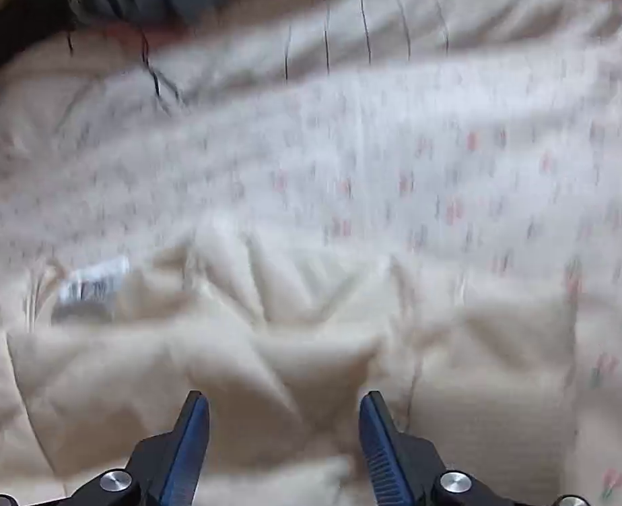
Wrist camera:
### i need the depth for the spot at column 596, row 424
~13.9 cm

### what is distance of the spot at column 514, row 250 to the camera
~22.3 cm

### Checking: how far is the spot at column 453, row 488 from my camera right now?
~6.9 cm

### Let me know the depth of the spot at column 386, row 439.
~9.1 cm

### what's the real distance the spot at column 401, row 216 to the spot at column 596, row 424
~17.5 cm

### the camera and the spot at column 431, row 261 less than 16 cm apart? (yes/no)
No

